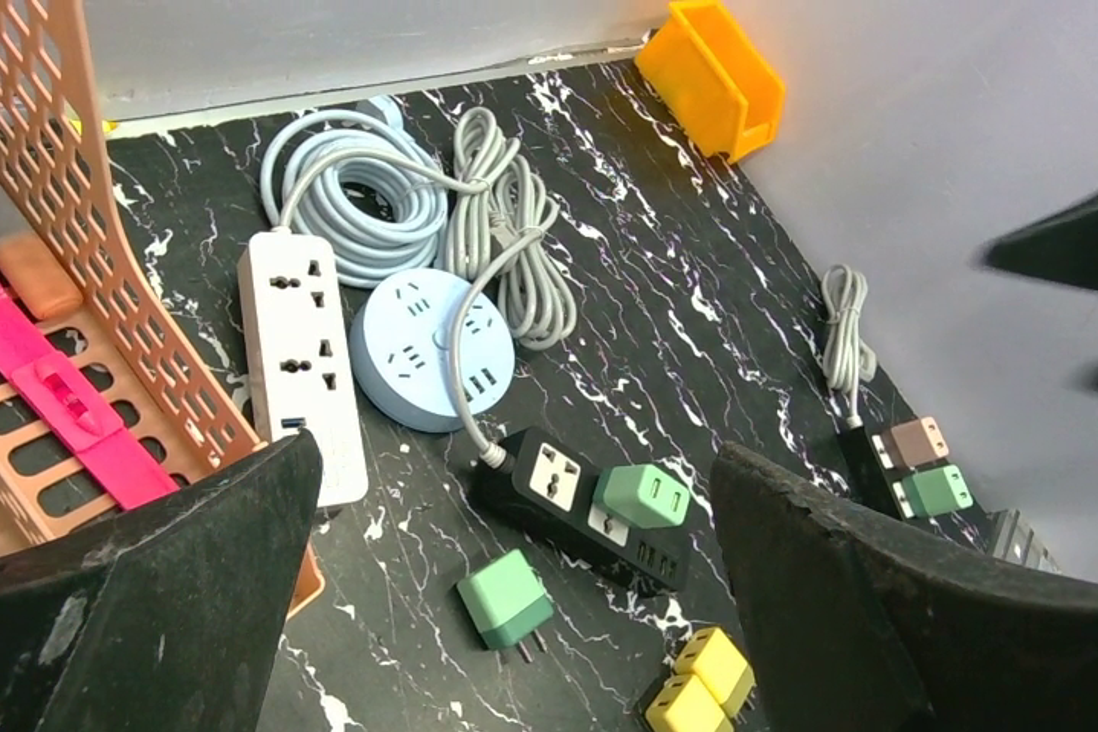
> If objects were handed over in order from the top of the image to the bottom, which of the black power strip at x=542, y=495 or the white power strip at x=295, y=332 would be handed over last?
the black power strip
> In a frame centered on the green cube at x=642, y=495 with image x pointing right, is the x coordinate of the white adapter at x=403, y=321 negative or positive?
negative
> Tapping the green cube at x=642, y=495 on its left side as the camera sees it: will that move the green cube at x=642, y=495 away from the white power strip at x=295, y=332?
yes
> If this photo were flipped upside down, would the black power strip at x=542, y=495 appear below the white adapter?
no
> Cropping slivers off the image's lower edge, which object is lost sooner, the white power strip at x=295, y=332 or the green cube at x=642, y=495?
the green cube
